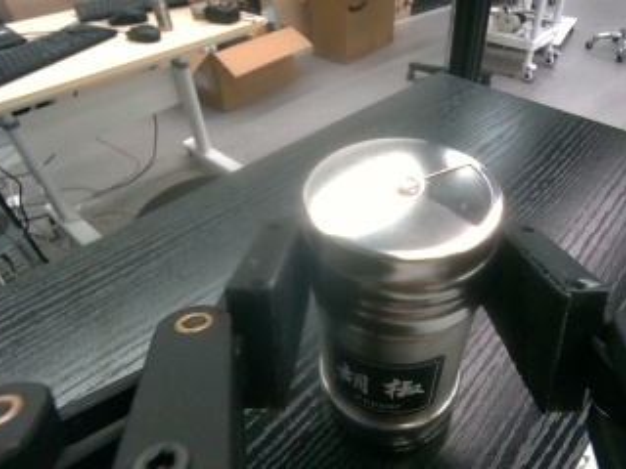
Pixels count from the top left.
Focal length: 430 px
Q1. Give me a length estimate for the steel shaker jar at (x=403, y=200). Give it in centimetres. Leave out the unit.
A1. 6.7

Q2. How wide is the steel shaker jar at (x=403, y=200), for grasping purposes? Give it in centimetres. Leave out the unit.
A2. 3.1

